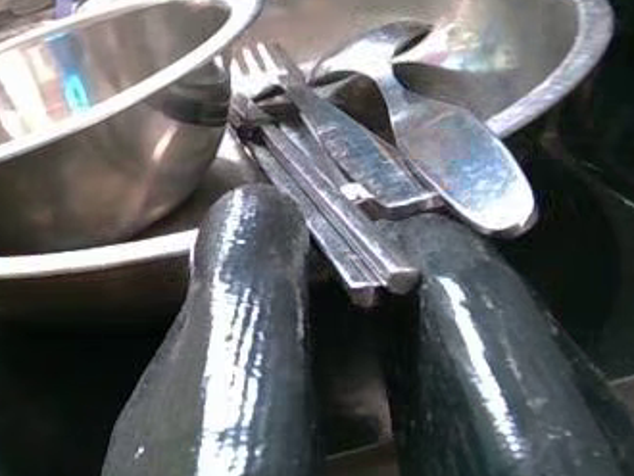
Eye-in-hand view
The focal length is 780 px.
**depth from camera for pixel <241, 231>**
Roughly 8.3 centimetres.

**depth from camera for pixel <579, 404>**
Roughly 6.5 centimetres.

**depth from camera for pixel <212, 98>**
Roughly 17.0 centimetres.

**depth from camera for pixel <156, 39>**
Roughly 22.0 centimetres.

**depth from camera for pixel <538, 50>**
Roughly 19.1 centimetres.

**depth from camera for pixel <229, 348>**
Roughly 6.6 centimetres.

